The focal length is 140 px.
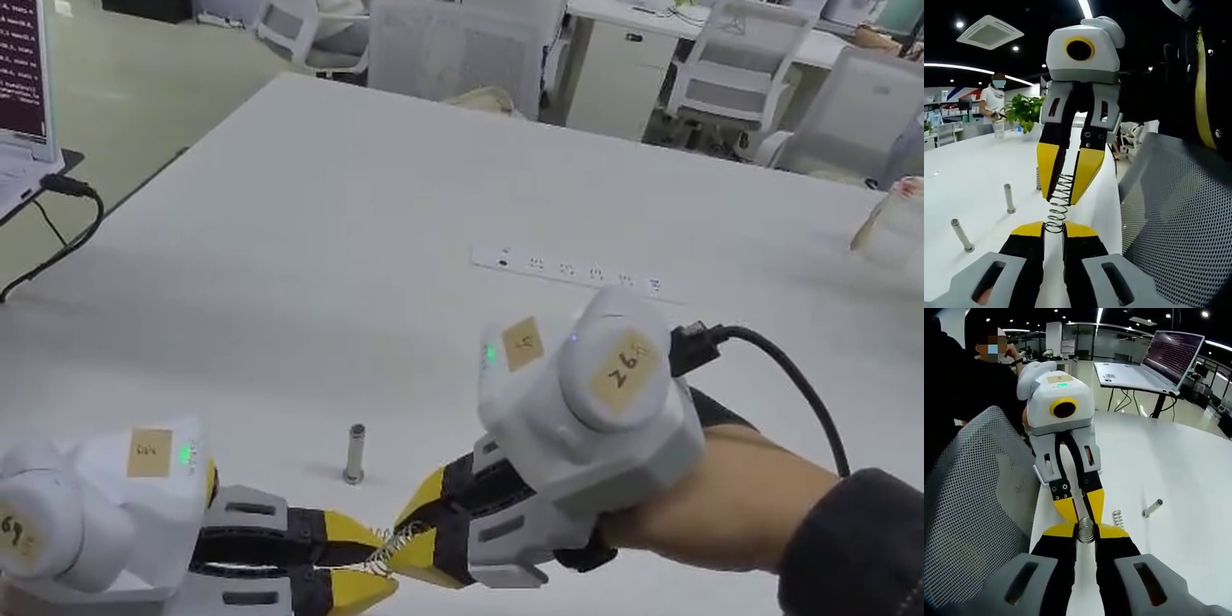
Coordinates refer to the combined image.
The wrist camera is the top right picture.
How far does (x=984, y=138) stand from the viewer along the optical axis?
97.1 cm

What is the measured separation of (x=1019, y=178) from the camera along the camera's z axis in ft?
1.167

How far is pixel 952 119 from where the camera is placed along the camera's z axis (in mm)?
3252

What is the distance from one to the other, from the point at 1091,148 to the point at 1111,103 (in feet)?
0.179

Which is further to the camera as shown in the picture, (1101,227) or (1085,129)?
(1101,227)

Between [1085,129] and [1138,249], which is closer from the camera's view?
[1085,129]

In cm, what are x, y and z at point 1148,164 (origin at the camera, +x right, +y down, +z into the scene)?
(16.3, 2.1, 28.3)

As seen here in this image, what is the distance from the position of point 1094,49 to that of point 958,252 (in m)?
0.299

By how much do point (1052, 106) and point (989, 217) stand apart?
21.8 centimetres

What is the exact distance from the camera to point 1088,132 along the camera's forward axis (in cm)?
11.8

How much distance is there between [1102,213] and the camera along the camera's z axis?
0.243 meters

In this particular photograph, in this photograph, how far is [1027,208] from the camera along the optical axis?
234 millimetres

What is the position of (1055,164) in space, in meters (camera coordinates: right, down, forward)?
(-0.019, 0.008, 0.111)

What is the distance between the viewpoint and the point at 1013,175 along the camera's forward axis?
14.52 inches

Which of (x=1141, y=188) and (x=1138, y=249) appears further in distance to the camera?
(x=1141, y=188)

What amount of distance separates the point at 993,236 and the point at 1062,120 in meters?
0.197

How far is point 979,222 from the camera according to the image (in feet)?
0.552
